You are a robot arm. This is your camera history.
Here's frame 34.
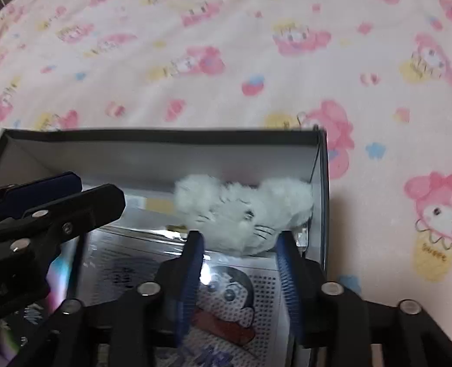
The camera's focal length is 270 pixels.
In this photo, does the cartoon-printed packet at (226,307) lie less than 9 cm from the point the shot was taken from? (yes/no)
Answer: no
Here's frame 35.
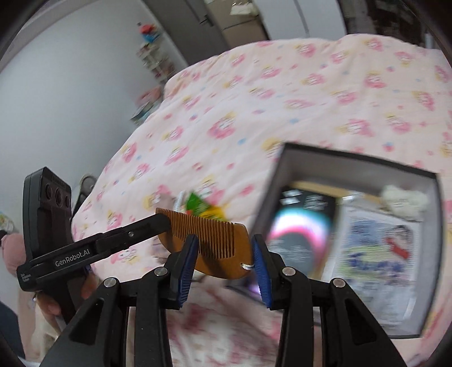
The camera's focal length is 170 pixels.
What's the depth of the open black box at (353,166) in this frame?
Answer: 21.9 cm
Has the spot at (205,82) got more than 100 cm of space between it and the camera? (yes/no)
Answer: no
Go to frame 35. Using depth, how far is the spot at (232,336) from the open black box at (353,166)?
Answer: 33.9 cm
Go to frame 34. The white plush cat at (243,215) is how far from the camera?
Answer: 17.1 cm
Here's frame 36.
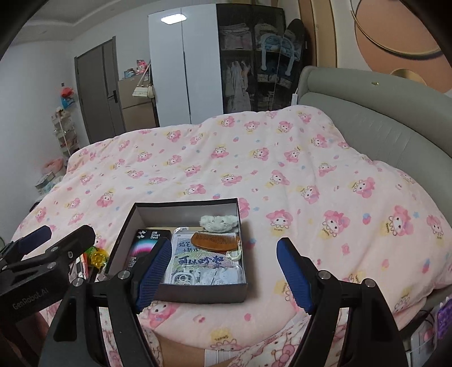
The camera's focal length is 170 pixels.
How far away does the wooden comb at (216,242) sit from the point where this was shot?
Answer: 42.0 cm
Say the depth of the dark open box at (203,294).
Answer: 29.3 cm
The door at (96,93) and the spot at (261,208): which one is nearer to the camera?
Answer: the spot at (261,208)
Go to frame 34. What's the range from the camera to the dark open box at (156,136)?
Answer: 16.6 cm
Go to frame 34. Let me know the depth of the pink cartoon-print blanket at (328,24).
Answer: 32.2 cm
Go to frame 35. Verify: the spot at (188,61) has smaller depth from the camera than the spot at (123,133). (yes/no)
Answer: no
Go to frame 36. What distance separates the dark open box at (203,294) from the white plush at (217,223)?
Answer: 19.2 cm
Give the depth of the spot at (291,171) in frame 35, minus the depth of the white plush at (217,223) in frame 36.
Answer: -13.4 cm
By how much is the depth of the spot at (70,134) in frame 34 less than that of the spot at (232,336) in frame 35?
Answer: 3.6 cm
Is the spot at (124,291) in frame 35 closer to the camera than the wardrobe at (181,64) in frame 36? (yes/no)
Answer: yes
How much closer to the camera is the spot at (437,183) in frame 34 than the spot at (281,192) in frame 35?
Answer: 10.3 cm
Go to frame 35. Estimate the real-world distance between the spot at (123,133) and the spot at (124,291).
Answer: 227.7 cm
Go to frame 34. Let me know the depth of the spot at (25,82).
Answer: 35.9 cm
